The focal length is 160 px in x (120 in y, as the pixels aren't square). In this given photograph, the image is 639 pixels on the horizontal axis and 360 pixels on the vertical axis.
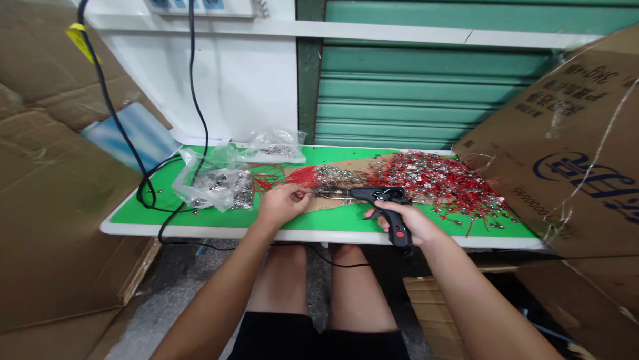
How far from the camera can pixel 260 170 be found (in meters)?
0.46

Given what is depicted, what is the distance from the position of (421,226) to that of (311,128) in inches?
17.96

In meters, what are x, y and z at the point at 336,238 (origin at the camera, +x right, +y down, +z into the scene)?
(0.035, 0.158, 0.337)

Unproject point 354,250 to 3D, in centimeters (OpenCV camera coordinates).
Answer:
(10.4, 27.9, 49.0)

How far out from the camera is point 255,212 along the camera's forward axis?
0.37 m

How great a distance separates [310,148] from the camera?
549mm

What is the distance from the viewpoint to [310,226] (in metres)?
0.35

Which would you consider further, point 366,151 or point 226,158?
point 366,151

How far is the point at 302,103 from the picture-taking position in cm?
46.0

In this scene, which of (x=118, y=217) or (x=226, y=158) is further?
(x=118, y=217)

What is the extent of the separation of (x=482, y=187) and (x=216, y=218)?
680 millimetres

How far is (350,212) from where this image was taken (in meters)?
0.38

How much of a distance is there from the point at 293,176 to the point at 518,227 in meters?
0.54

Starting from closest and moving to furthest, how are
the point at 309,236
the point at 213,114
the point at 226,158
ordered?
the point at 309,236, the point at 226,158, the point at 213,114

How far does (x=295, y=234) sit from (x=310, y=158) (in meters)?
0.30

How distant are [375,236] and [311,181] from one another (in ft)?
0.73

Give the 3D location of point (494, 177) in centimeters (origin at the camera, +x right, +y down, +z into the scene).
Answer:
(46.6, -1.0, 47.2)

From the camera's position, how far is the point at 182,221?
33.7 cm

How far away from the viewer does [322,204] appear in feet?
1.26

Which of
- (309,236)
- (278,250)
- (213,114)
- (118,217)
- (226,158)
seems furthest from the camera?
(118,217)

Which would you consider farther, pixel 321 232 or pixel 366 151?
pixel 366 151

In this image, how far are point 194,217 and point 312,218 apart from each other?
266 mm

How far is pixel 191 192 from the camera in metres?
0.27
